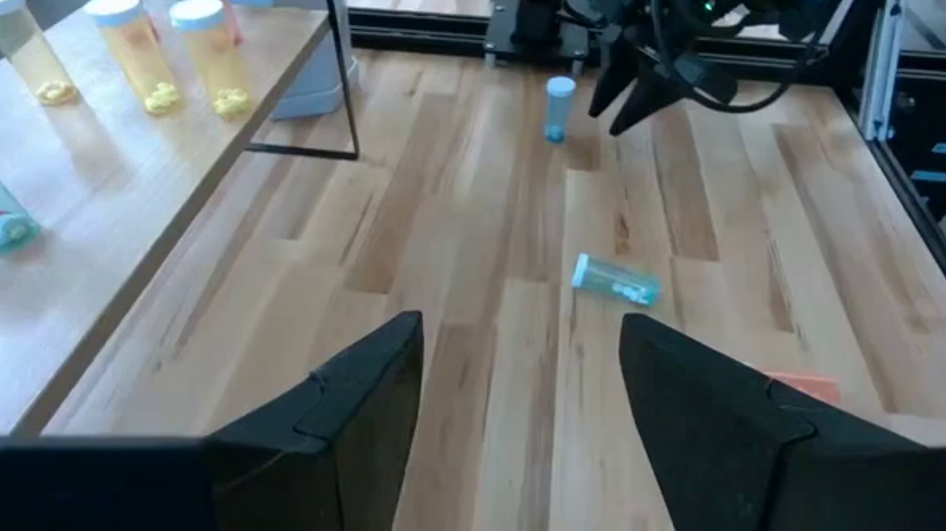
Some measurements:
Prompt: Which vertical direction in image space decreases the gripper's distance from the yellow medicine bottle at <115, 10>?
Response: Up.

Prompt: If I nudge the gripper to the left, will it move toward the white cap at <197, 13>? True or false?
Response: True.

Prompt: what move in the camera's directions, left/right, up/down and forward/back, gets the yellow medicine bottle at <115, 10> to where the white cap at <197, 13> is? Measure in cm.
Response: Right by 4.4 cm, down by 0.3 cm and back by 0.2 cm.

